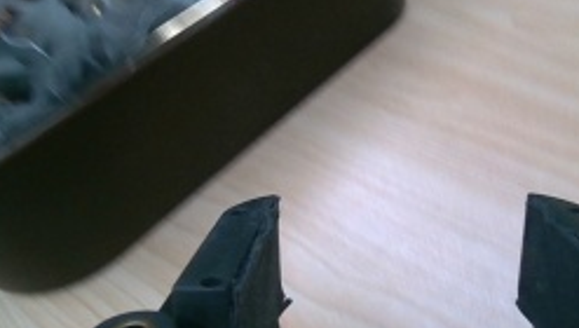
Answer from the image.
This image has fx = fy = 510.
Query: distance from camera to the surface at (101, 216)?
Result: About 7.7 in from the camera.
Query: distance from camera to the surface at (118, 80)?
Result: About 7.0 in from the camera.
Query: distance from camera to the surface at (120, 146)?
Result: About 7.4 in from the camera.
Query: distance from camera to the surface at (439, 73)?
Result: About 9.3 in from the camera.
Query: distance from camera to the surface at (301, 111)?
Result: About 9.5 in from the camera.
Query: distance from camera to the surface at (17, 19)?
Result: About 9.2 in from the camera.
